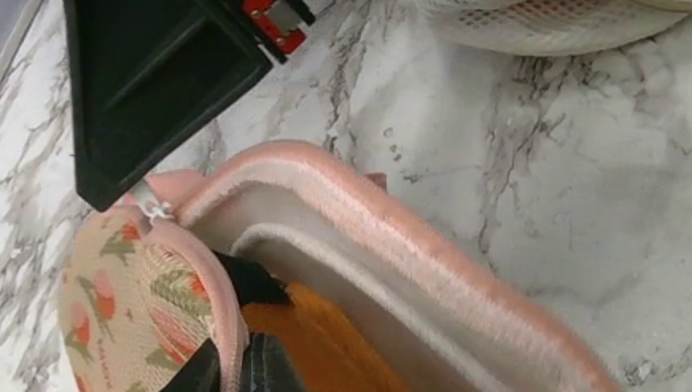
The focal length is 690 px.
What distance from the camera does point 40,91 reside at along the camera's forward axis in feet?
1.97

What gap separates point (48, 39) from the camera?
0.64 m

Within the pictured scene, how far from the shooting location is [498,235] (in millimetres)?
351

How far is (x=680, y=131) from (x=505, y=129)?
0.08 metres

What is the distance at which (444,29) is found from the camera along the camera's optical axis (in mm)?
367

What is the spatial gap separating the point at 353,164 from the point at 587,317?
158 millimetres

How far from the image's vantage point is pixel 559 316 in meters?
0.32

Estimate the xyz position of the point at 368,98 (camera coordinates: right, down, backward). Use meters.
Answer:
(0.012, -0.058, -0.426)

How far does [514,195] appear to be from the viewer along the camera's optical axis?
357mm

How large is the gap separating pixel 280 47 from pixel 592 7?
8.04 inches

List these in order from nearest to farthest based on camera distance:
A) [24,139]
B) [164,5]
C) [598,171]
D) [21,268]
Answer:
[164,5], [598,171], [21,268], [24,139]

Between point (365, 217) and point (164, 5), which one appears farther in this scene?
point (164, 5)

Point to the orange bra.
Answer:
(342, 384)

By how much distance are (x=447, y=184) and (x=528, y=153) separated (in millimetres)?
43

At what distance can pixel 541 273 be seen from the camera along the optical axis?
0.33m

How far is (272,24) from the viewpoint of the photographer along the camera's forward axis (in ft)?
0.63

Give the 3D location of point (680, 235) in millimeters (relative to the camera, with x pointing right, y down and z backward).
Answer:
(144, 18, -314)

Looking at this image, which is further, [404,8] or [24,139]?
[24,139]
